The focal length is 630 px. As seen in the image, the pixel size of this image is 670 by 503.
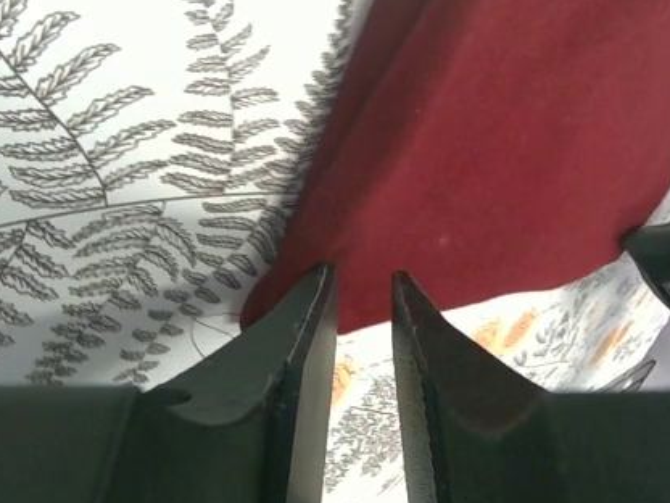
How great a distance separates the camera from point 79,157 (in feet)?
0.336

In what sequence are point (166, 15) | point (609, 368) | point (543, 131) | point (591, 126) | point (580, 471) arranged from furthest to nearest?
point (609, 368) → point (591, 126) → point (543, 131) → point (166, 15) → point (580, 471)

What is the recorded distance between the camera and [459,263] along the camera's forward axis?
20.6 centimetres

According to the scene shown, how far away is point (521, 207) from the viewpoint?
8.35 inches

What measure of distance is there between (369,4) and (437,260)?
0.089 meters

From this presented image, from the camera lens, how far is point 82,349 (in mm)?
125

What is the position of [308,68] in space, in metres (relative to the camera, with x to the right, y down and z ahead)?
(-0.005, -0.037, 0.125)

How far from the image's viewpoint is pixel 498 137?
17.7cm

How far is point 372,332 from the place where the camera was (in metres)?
0.205

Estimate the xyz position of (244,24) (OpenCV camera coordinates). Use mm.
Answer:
(-16, -40, 109)

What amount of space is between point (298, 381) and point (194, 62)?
0.057 m

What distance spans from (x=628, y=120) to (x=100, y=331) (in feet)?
0.678

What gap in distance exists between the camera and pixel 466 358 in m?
0.091

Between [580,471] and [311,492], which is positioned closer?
[580,471]

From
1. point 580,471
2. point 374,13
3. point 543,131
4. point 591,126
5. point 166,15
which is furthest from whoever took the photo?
point 591,126

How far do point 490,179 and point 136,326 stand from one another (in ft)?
0.359

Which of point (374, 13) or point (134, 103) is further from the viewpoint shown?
point (374, 13)

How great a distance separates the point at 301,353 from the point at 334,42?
2.59 inches

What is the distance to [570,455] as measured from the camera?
0.031 m

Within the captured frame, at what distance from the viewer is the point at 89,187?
0.350 feet

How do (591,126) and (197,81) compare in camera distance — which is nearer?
(197,81)

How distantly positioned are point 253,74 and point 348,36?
0.024 m

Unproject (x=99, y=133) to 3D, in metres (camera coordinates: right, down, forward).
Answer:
(-0.038, -0.019, 0.102)
